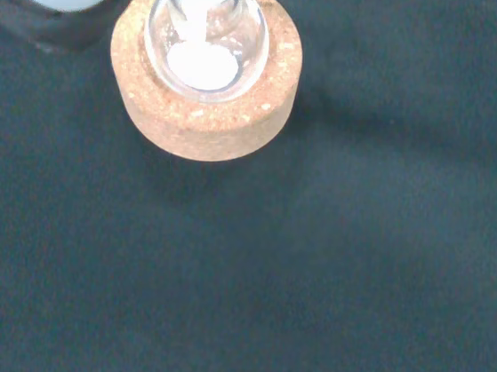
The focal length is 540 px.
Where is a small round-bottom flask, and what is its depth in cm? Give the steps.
Location: (206, 38)
Endpoints: (146, 47), (268, 47)
Size in pixels = 268 - 146 = 122 px
Physical size ≈ 4.8 cm
Depth = focal length * physical size / size in pixels = 540 * 4.8 / 122 = 21.2 cm
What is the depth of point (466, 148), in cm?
25.2
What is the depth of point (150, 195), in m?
0.23
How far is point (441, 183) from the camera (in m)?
0.24
